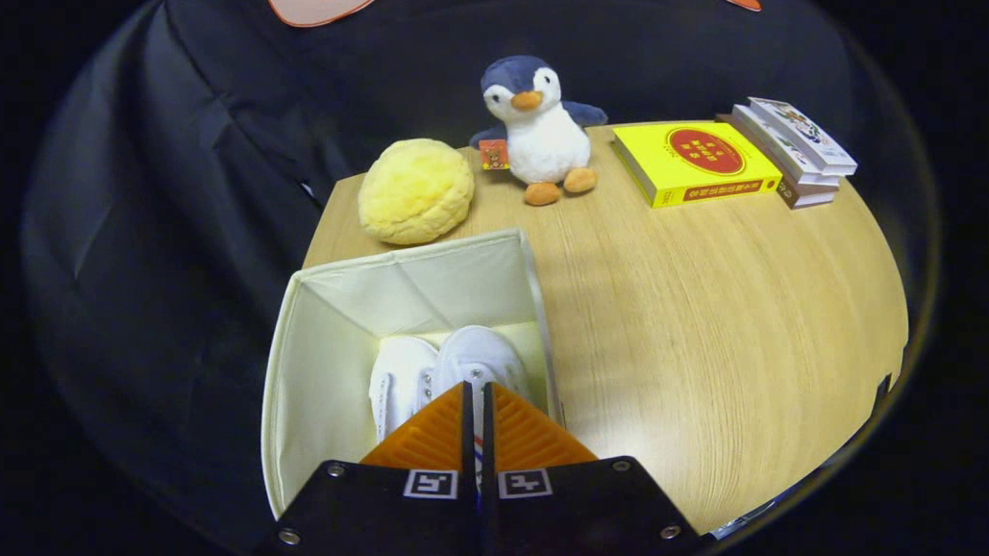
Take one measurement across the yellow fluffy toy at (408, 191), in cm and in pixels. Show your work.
Real span ~ 14.3 cm
Endpoints: (359, 191), (473, 191)
Span in the image = 473 - 359 = 114 px
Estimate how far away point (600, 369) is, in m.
0.275
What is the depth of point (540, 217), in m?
0.411
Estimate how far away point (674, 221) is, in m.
0.353
